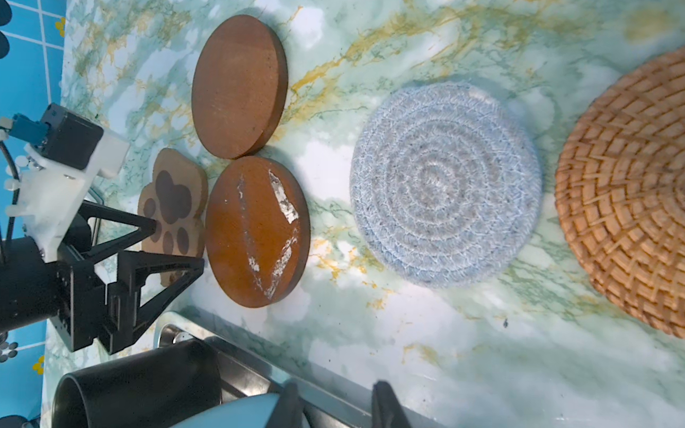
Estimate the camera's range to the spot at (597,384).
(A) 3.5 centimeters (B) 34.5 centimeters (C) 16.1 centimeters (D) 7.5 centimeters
(C)

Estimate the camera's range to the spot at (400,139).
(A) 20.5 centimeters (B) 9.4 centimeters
(A)

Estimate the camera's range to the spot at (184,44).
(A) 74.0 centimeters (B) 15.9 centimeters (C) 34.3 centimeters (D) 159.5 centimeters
(C)

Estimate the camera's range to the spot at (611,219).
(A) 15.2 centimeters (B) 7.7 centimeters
(A)

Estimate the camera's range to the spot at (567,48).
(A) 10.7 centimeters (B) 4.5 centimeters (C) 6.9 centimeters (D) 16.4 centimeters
(D)

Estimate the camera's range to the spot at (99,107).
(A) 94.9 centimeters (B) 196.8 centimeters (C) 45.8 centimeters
(C)

